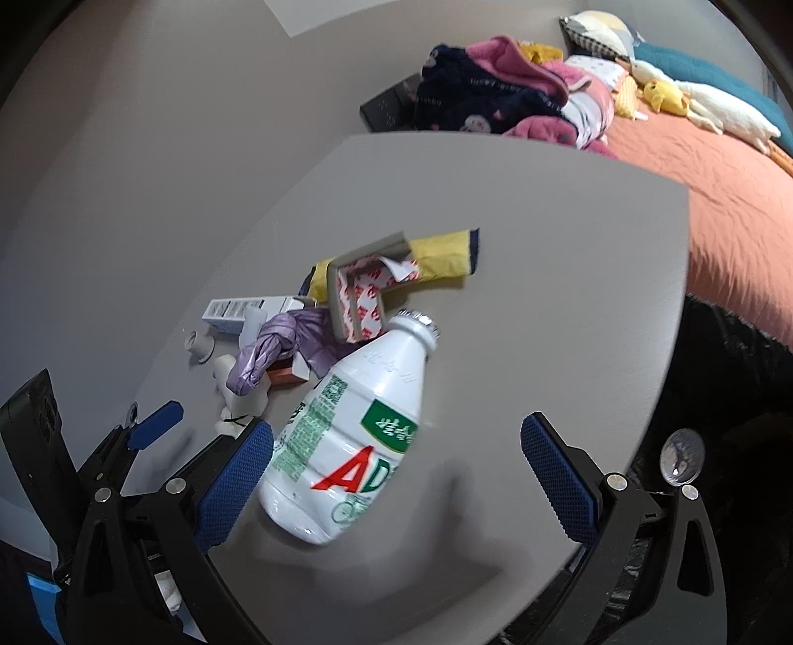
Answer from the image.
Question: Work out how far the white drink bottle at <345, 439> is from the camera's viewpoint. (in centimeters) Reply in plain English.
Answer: Measured from the camera, the white drink bottle at <345, 439> is 14.3 centimeters away.

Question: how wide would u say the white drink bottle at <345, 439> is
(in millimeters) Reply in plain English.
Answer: The white drink bottle at <345, 439> is roughly 60 millimeters across.

